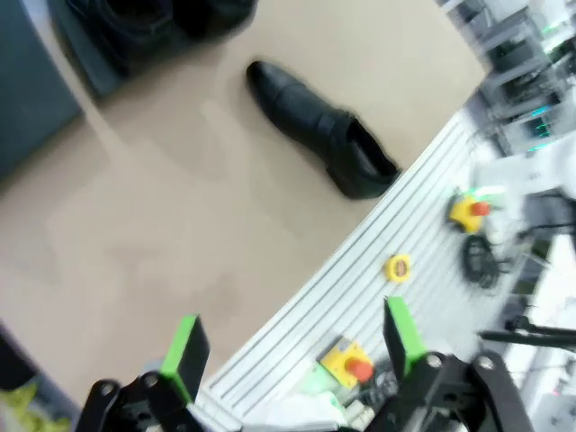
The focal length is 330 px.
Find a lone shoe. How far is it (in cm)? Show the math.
Position in the image: (319, 129)
Edges: (300, 145), (338, 107)
Size in pixels = √((338 − 300)² + (145 − 107)²) = 54 px
Physical size ≈ 7.6 cm
Distance from the camera = focal length × physical size / size in pixels = 330 × 7.6 / 54 = 46.4 cm
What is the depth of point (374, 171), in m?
0.46
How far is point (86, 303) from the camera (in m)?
0.35
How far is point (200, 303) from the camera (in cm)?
40.9
